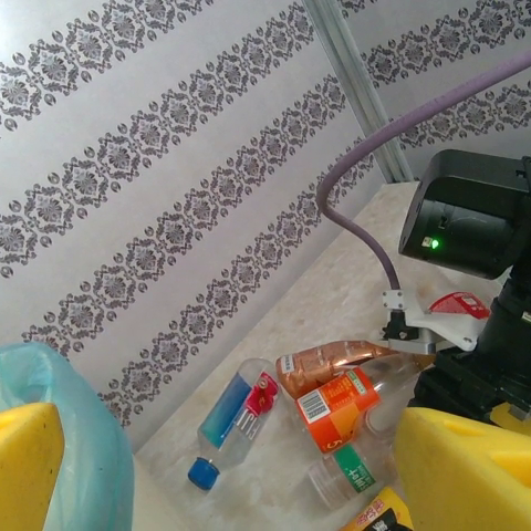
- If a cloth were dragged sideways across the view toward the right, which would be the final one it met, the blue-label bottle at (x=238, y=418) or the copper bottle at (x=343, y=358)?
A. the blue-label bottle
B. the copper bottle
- B
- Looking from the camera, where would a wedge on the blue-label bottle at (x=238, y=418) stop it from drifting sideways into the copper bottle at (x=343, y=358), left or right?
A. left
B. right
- B
